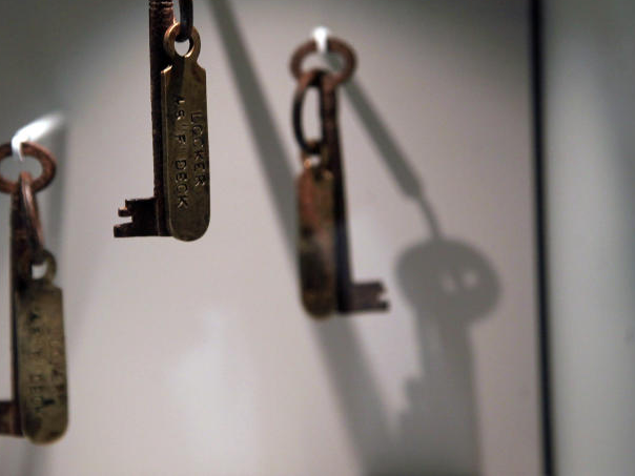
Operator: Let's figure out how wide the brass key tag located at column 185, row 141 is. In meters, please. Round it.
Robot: 0.01
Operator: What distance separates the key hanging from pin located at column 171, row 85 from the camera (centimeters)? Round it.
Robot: 25
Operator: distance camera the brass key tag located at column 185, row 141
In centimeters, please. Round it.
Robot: 26
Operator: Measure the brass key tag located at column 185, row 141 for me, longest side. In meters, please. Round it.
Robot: 0.05
